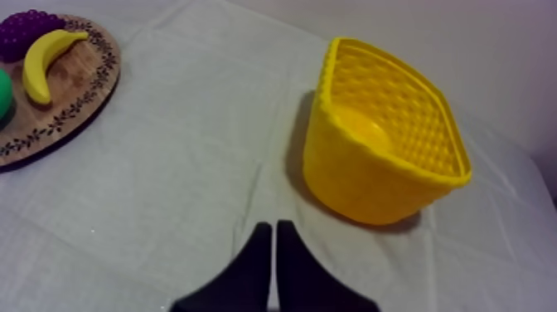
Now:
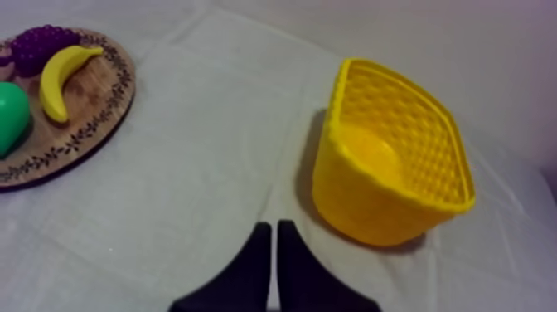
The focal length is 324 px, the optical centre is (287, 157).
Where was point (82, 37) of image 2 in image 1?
[67, 22]
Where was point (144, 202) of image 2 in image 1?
[129, 182]
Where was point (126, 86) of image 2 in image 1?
[111, 68]
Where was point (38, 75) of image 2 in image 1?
[22, 60]
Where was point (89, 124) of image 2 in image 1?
[72, 105]
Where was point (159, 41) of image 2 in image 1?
[145, 27]
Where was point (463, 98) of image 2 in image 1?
[452, 83]
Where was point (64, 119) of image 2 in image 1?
[47, 101]
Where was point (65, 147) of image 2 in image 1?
[48, 128]
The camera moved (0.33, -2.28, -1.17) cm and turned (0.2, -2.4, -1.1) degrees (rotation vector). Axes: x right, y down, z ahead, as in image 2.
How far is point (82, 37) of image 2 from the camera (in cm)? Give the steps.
In image 1: (67, 22)
Lens distortion: too large to triangulate
Depth by eye ≈ 38.5 cm
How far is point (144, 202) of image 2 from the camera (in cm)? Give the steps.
In image 1: (129, 182)
Lens distortion: too large to triangulate
Depth by eye ≈ 30.1 cm
